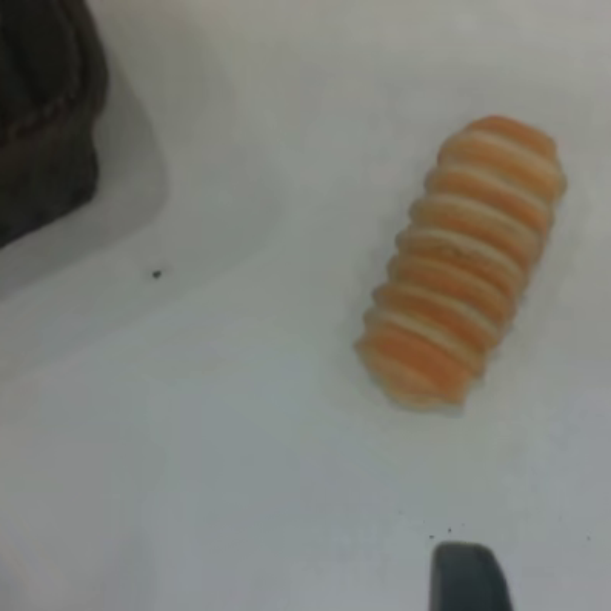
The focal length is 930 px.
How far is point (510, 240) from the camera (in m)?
0.429
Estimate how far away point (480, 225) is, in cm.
42.8
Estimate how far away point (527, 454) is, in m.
0.431
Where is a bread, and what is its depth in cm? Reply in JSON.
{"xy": [470, 247], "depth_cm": 42.3}
